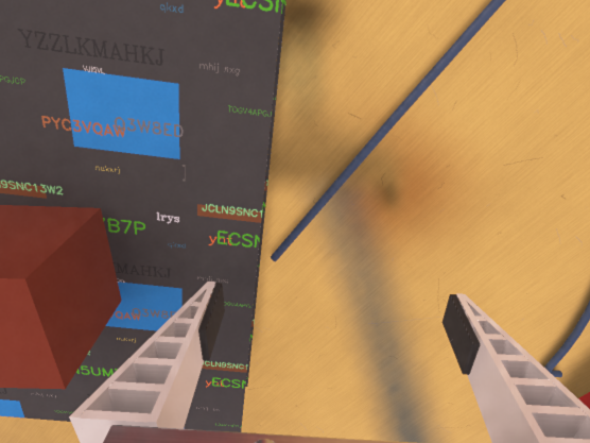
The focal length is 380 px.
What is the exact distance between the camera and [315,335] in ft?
0.662

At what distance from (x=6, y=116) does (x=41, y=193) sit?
2.7cm

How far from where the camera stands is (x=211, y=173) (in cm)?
12.8

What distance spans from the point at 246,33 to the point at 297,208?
0.078m

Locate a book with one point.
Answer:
[129, 141]

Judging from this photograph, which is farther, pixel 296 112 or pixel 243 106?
pixel 296 112

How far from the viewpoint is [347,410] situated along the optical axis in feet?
0.756

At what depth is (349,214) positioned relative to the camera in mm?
168

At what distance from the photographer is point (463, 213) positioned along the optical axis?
0.167 meters

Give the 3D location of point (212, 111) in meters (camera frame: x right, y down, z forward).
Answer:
(-0.026, -0.035, 0.118)

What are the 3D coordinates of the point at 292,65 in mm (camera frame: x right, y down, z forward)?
(-1, -58, 139)

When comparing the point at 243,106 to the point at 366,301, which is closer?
the point at 243,106

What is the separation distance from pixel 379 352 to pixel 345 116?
0.428 ft

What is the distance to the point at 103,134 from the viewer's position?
4.79 inches

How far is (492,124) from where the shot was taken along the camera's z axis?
0.149 metres

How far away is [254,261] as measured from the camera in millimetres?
144

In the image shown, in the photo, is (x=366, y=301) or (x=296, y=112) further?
(x=366, y=301)

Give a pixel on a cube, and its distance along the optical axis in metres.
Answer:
[32,293], 0.100 metres
